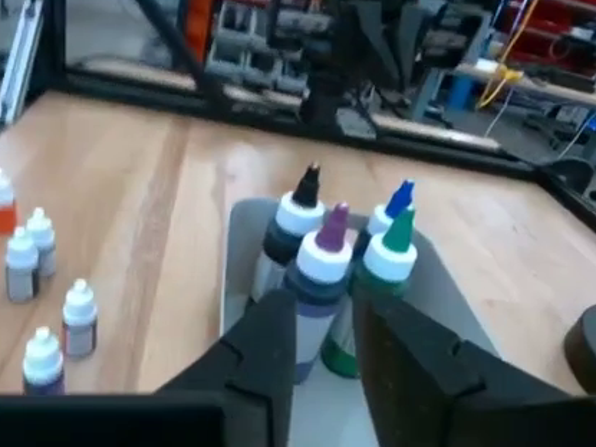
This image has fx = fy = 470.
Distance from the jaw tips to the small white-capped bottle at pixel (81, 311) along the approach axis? 4.9 in
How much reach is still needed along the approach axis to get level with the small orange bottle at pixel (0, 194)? 8.5 in
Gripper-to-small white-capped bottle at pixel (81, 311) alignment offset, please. left 4.7 in, then down 3.2 in
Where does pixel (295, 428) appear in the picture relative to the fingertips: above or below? below
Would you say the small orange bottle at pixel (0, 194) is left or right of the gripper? left
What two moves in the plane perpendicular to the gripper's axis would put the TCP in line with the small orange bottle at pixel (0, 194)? left 8.2 in, then down 1.7 in
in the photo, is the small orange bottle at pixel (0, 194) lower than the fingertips no
